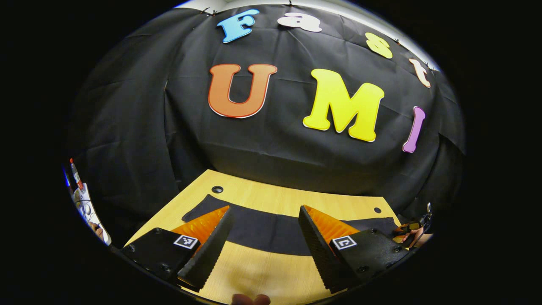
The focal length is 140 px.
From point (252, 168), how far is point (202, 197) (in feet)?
0.953

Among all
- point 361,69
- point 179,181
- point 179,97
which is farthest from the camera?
point 179,181

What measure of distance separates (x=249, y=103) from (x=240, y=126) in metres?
0.122

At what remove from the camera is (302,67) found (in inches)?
17.40

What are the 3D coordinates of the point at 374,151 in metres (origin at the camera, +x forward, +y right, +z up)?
(0.521, 0.515, 0.016)

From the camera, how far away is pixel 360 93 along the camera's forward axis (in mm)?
431

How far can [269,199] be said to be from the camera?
0.585m

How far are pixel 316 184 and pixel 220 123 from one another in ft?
1.931

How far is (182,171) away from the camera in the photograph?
28.88 inches

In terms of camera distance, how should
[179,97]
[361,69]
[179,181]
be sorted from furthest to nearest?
1. [179,181]
2. [179,97]
3. [361,69]

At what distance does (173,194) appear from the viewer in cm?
68.9

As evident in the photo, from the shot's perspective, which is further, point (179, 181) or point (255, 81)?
point (179, 181)

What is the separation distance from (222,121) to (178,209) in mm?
477

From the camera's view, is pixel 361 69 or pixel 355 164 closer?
pixel 361 69

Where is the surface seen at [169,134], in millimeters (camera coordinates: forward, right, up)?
(614, -580, 132)

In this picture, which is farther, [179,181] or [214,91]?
[179,181]

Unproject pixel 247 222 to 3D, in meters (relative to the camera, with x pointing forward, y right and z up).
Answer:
(0.432, -0.084, -0.282)

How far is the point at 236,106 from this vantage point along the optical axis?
0.558 metres

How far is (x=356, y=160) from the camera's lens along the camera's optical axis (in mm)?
556

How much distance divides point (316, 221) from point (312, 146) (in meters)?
0.495

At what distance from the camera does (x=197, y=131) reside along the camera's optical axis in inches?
24.45

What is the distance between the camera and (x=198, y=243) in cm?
6.5

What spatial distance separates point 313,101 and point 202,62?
0.605 metres
